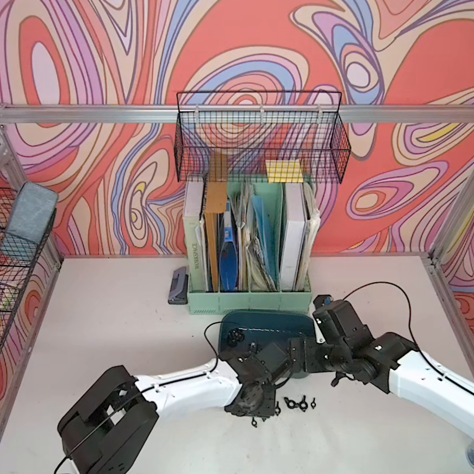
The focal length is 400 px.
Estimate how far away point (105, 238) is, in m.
1.215
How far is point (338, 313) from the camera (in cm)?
64.0
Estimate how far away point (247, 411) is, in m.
0.763
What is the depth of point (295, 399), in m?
0.930
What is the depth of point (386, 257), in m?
1.271
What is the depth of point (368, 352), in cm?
60.1
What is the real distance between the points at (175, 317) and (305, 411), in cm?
42.3
